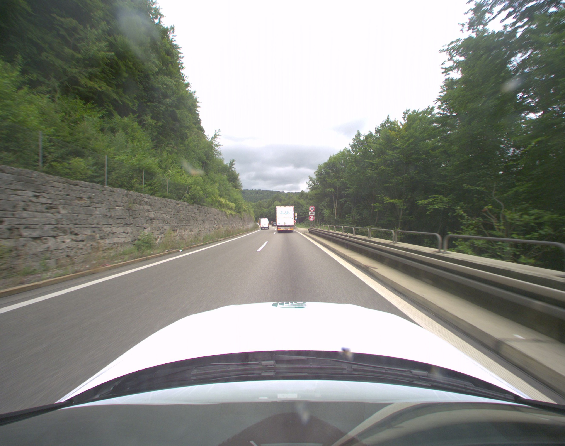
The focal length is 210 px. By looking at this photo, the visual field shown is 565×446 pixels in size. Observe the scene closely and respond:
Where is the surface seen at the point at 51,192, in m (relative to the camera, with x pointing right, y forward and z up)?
(-7.75, 6.97, 0.95)

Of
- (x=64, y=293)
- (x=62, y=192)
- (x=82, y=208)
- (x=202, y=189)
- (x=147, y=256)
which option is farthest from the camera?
(x=202, y=189)

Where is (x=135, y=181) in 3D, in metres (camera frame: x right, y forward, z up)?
(-8.35, 11.68, 2.22)

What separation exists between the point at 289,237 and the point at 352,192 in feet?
39.6

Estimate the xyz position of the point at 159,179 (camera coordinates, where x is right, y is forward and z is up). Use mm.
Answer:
(-8546, 14271, 2786)

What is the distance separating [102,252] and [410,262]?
1004 centimetres

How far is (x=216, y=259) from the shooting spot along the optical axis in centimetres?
898

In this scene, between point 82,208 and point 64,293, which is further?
point 82,208

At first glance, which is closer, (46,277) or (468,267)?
(468,267)

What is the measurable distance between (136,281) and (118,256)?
3.78 metres

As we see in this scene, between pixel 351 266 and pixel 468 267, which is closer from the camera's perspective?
pixel 468 267

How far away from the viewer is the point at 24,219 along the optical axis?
19.9ft

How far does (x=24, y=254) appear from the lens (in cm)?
590

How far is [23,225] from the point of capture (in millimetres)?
6035

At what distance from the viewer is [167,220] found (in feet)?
43.9

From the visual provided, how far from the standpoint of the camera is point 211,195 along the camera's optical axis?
936 inches

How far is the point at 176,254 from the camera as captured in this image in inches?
440

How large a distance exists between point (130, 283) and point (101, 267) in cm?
252

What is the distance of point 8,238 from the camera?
5.61 metres

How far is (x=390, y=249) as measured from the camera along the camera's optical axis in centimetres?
603

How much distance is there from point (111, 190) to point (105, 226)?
1.80m

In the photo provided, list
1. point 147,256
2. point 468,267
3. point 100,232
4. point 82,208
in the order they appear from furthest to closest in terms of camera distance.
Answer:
point 147,256 > point 100,232 > point 82,208 > point 468,267

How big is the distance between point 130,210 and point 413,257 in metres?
12.0
